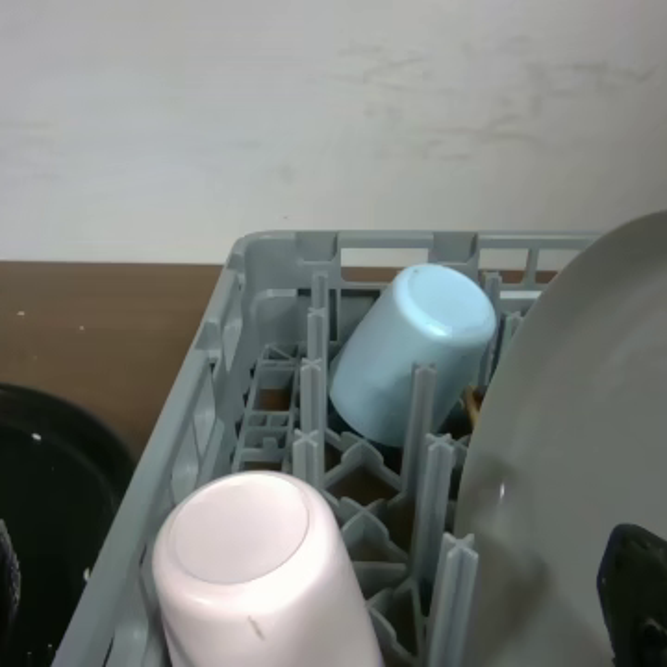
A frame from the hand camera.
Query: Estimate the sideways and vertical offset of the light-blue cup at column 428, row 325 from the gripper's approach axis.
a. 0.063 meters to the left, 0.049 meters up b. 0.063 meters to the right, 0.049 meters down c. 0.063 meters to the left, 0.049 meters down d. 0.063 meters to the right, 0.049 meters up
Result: b
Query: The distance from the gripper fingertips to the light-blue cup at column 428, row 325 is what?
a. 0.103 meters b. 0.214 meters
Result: b
